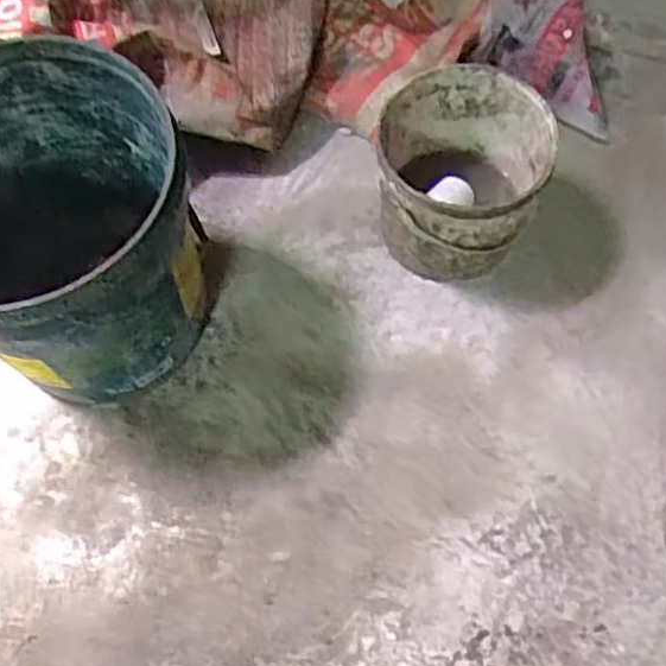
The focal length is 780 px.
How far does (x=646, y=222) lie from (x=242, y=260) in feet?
1.716

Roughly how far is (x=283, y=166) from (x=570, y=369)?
47.7 cm

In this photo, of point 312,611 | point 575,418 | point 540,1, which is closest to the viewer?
point 312,611

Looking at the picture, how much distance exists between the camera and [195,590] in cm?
86.9

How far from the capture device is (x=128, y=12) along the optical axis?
99.9cm

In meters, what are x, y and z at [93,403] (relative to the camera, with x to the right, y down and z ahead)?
(-0.299, 0.087, 0.958)

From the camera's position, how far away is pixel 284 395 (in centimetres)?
96.1

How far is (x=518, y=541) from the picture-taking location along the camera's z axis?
34.93 inches

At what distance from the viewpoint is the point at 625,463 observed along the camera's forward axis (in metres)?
0.929

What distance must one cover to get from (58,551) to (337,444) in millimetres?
351

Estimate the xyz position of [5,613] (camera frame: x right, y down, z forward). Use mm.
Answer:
(-374, 319, 864)

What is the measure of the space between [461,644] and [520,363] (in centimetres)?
34.0

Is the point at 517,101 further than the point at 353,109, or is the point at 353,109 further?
the point at 353,109

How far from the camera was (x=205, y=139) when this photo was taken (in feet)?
3.495

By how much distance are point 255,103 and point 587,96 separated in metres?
0.441

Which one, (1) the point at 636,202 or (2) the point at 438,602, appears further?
(1) the point at 636,202

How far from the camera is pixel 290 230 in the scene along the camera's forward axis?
1069mm

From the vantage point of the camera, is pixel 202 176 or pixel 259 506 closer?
pixel 259 506

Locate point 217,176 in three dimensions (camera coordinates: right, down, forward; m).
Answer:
(-0.163, -0.221, 1.102)

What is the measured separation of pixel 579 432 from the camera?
3.105ft

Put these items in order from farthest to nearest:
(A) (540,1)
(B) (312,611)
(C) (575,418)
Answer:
1. (A) (540,1)
2. (C) (575,418)
3. (B) (312,611)

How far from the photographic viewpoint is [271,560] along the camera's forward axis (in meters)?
0.879

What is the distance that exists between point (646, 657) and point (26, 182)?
0.893m
